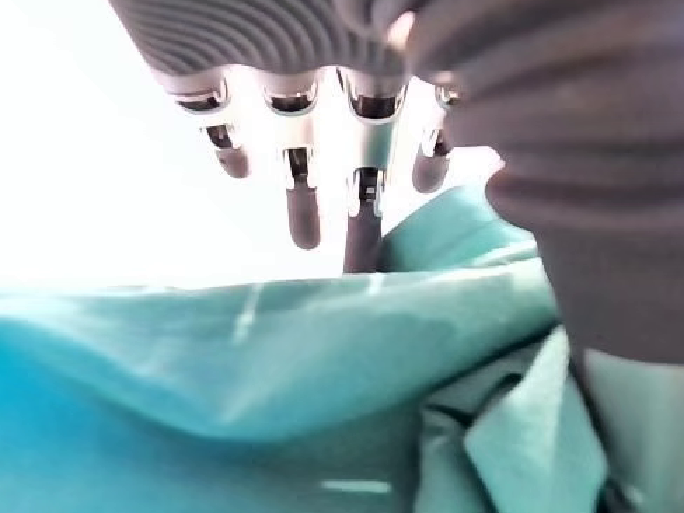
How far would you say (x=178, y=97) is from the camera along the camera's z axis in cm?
11.5

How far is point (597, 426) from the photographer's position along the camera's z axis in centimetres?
7.2

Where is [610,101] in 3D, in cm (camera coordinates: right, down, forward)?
(2.9, -1.6, 4.8)

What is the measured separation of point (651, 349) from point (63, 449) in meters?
0.12

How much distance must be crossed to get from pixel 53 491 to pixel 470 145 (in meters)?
0.12

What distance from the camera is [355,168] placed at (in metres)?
0.13

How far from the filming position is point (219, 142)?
13.6cm

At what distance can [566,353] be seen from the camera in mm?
73

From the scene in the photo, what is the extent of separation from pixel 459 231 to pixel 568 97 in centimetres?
9.0

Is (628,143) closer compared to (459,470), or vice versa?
(628,143)

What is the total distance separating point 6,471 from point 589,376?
0.13 metres

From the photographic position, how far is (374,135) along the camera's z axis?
0.382ft

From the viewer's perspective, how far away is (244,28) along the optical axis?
0.08m

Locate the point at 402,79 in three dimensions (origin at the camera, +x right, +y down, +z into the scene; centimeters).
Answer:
(1.2, -3.6, 9.3)

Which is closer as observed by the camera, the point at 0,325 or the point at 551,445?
the point at 551,445

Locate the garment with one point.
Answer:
[245, 407]

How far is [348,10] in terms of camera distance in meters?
0.06

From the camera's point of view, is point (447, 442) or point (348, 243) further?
point (348, 243)
